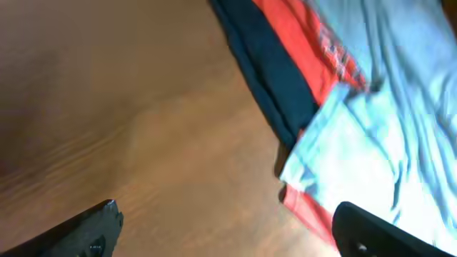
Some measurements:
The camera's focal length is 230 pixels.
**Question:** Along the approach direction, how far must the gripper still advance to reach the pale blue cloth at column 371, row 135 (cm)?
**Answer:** approx. 18.8 cm

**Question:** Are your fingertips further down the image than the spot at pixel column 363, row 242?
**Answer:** no

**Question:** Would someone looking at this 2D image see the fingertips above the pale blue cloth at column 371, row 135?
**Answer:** no

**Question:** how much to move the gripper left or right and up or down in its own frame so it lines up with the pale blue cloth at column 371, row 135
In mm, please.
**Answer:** right 181 mm and down 58 mm

